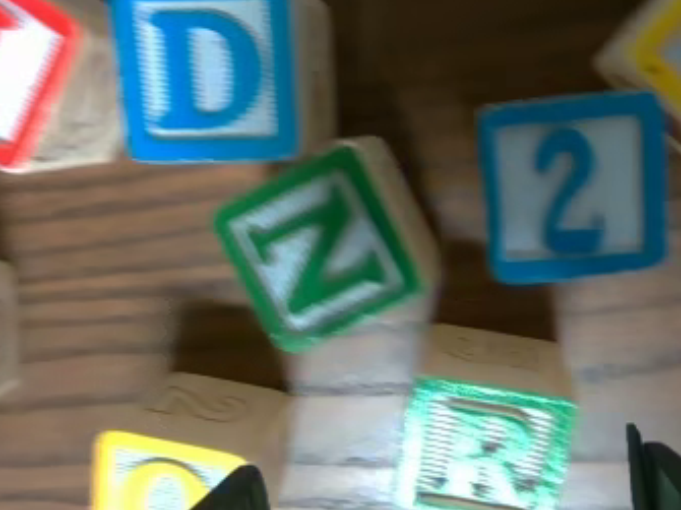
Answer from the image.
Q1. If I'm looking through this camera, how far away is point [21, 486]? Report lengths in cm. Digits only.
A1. 17.6

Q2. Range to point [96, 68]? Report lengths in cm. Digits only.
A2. 12.4

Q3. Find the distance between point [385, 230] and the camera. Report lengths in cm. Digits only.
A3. 11.2

